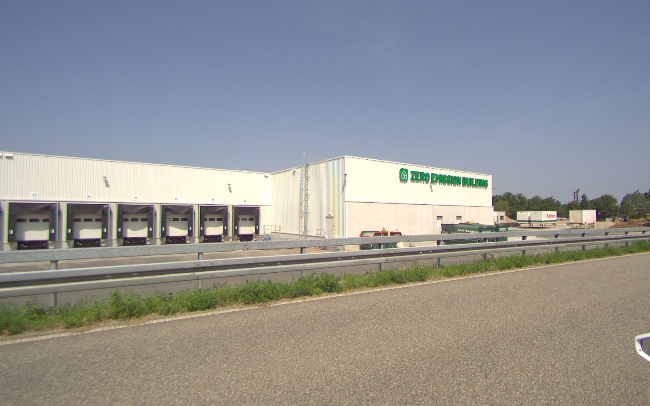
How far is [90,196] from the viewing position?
32.9 m

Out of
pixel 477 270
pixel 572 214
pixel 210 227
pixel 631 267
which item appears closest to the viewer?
pixel 477 270

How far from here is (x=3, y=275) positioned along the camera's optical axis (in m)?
16.6

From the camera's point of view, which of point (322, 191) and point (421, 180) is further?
point (421, 180)

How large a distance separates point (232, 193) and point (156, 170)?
8.61m

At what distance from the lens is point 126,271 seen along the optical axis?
17697 millimetres

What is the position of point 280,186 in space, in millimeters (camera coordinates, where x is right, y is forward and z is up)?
(-5817, 41297, 2288)

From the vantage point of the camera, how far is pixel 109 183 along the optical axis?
3386 centimetres

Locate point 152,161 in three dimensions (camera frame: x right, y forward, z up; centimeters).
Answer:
(-1900, 3612, 453)

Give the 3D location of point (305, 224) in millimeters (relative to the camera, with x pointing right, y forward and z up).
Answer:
(-2387, 36086, -2018)

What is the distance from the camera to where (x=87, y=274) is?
55.1 ft

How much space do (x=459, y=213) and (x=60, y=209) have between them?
42.5m

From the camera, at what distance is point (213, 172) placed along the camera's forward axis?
39854 mm

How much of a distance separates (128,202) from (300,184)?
58.4 ft

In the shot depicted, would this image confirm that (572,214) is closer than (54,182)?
No

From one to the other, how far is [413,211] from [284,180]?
15.6m

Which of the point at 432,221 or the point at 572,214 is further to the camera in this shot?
the point at 572,214

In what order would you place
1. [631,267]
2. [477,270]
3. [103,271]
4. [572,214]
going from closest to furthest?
[477,270]
[631,267]
[103,271]
[572,214]

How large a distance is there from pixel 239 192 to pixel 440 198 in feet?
80.1

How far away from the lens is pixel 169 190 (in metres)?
37.0

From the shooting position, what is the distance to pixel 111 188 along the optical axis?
34.0 metres

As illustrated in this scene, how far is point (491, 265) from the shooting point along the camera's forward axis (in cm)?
859

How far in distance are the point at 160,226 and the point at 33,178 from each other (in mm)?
11353
